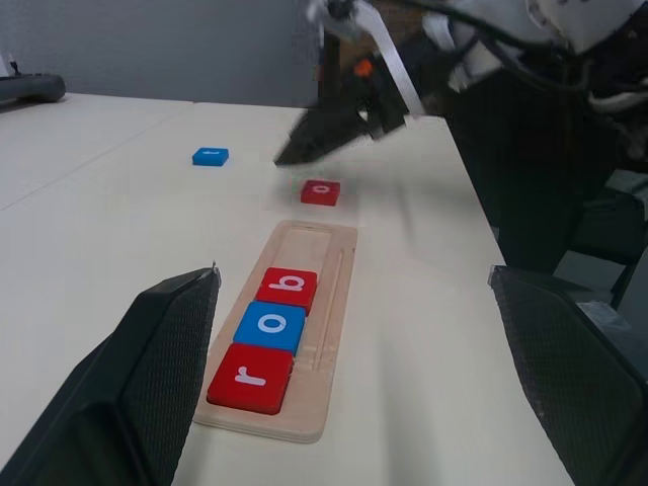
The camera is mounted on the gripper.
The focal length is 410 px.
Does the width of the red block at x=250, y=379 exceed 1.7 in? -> No
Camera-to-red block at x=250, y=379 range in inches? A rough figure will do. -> Approximately 7 in
